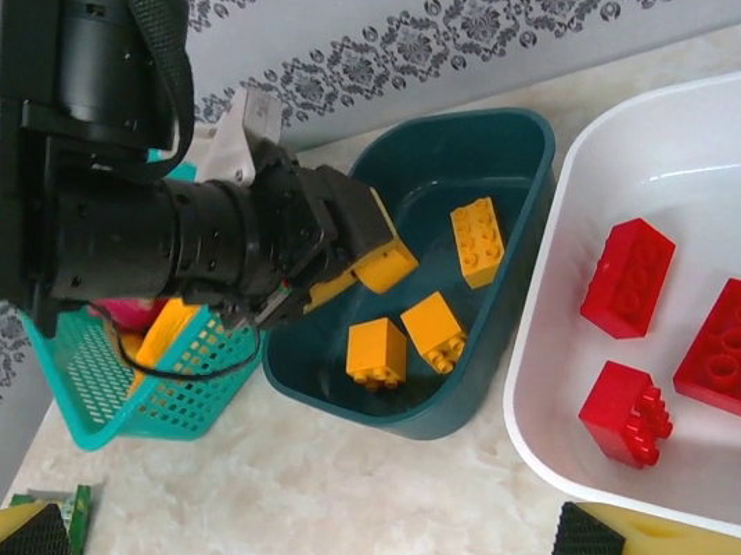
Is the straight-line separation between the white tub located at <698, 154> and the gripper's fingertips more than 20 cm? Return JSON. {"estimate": true}
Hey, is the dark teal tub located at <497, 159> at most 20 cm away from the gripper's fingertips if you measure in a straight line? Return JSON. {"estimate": false}
